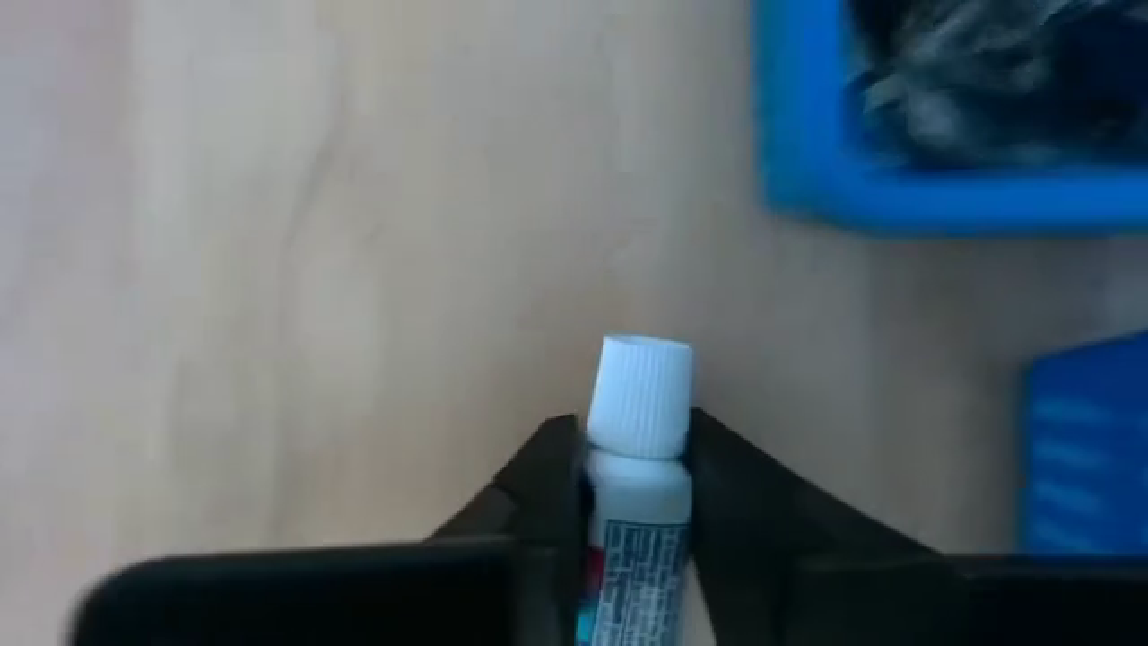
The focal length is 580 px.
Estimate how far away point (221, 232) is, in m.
0.106
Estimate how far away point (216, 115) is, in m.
0.106
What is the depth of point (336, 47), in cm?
10.6
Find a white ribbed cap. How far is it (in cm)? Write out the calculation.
Position in the image: (643, 386)
Edge pixels: (633, 457), (650, 338)
Size in pixels = sqrt((650 - 633)**2 + (457 - 338)**2) = 120 px
Actual size ~ 1.8 cm
Distance = focal length * actual size / size in pixels = 580 * 1.8 / 120 = 8.7 cm
